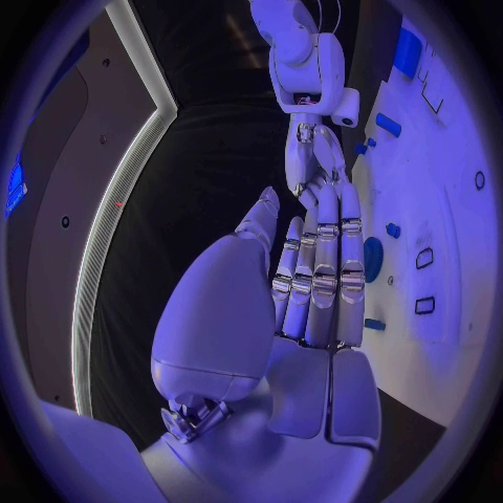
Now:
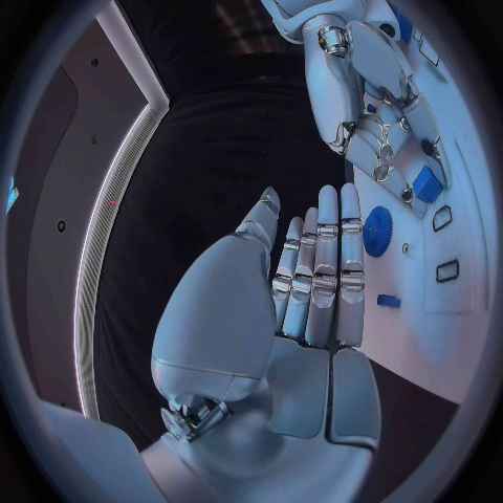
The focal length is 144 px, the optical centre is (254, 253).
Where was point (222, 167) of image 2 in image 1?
[227, 179]
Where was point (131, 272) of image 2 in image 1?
[132, 274]
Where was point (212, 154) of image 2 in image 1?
[217, 166]
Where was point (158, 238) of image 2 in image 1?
[161, 243]
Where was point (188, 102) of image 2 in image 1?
[195, 110]
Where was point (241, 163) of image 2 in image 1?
[245, 178]
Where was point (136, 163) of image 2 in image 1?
[142, 166]
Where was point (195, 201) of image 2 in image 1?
[199, 211]
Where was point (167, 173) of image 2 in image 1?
[172, 180]
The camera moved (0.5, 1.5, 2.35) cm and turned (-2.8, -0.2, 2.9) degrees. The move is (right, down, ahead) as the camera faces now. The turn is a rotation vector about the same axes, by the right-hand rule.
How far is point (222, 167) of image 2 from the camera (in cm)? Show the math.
Match in image 1: (227, 179)
Lens distortion: too large to triangulate
Depth by eye: about 68.1 cm
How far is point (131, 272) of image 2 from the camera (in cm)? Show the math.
Match in image 1: (132, 274)
Lens distortion: too large to triangulate
Depth by eye: about 74.6 cm
